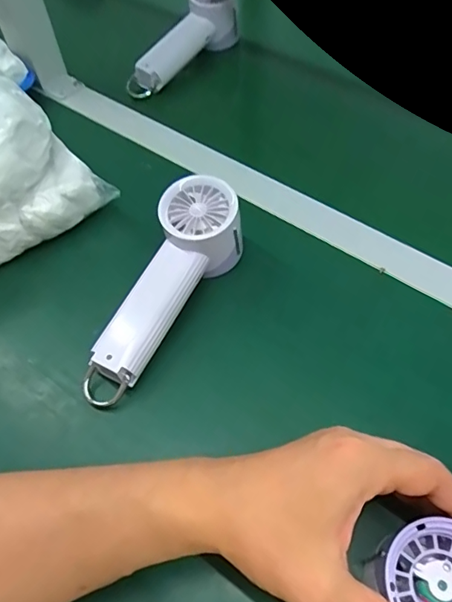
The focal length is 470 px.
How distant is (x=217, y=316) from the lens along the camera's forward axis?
1.326 ft

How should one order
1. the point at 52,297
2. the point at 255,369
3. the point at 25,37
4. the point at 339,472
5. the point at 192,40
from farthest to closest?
the point at 192,40 → the point at 25,37 → the point at 52,297 → the point at 255,369 → the point at 339,472

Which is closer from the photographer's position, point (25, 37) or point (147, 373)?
point (147, 373)

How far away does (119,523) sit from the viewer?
233 mm

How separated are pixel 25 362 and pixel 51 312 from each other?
4.81 inches

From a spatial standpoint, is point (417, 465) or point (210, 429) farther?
point (210, 429)

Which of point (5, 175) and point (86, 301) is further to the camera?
point (86, 301)

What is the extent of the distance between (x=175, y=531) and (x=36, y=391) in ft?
0.58

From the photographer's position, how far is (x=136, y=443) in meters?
0.37

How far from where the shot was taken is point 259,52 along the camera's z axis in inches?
32.94

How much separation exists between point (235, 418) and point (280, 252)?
15.1cm

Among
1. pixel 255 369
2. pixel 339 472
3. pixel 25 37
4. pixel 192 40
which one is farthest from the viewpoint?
pixel 192 40

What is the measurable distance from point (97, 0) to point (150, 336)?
1.37 meters

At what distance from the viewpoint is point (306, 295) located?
1.405 ft

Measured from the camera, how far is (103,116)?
0.55 meters

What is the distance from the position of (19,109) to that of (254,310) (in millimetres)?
257

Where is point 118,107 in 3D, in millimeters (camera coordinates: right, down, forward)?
(-126, -225, 569)

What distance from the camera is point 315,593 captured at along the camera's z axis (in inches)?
8.19

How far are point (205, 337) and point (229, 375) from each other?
0.04 meters

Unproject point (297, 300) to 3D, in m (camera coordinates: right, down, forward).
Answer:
(0.065, -0.001, 0.428)

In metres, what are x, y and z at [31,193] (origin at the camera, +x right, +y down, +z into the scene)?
(-0.166, -0.091, 0.415)

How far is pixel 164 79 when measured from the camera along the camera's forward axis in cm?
57.7

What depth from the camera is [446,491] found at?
0.790ft
